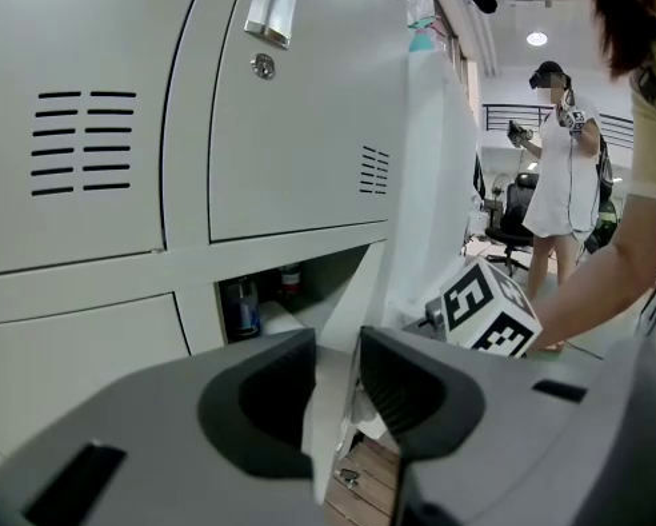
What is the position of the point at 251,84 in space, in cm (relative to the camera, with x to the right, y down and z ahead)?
(-6.0, -13.1, 11.1)

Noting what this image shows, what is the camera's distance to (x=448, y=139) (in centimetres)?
30.1

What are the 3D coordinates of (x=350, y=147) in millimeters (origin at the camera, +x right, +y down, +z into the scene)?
(25, -132, 205)

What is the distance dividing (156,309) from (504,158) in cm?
692.9

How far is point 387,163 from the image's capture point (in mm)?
268

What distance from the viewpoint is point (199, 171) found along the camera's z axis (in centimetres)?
11.4

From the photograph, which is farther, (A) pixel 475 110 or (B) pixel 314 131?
(A) pixel 475 110

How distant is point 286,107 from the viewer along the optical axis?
0.452 ft

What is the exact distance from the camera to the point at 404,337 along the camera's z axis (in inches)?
3.56

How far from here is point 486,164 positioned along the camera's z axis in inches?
169.70

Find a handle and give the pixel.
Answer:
(271,6)

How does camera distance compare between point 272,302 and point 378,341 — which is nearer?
point 378,341

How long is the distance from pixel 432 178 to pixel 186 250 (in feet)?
1.19

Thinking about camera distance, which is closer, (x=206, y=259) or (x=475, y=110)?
(x=206, y=259)

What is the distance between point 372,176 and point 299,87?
14.9cm

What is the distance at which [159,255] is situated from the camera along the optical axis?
0.372ft

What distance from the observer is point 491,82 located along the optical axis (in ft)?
11.51

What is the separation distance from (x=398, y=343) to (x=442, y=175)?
0.35m
